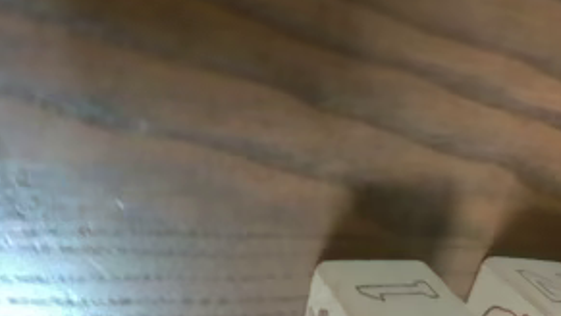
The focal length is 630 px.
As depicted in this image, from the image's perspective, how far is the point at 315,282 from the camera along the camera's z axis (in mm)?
141

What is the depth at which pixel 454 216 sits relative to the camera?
0.150 meters

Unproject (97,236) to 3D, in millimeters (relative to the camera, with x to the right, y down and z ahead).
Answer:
(-35, 15, 126)

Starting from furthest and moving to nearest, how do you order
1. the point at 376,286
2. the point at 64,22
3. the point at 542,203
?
1. the point at 542,203
2. the point at 376,286
3. the point at 64,22

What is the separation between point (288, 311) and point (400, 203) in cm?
3.6

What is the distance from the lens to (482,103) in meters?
0.141

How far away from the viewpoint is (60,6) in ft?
0.364

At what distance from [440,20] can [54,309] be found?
9.8cm

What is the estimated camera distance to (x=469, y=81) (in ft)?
0.453

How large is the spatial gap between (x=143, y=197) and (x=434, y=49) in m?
0.067

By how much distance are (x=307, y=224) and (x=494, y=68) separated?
0.055 m

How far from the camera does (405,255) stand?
150mm

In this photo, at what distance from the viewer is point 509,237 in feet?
0.519

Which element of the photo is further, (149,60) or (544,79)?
(544,79)

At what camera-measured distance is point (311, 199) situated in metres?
0.137

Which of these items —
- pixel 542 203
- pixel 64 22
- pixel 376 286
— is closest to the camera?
pixel 64 22

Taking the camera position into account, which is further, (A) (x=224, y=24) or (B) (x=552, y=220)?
(B) (x=552, y=220)

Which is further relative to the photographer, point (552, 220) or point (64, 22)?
point (552, 220)

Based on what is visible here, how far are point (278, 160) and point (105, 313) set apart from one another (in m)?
0.047

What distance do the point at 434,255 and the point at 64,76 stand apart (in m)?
0.092

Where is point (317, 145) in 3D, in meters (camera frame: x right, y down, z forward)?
(0.008, -0.003, 0.133)

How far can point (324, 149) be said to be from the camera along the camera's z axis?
0.134 m

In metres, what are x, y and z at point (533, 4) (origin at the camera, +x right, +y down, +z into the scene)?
(0.057, -0.034, 0.136)
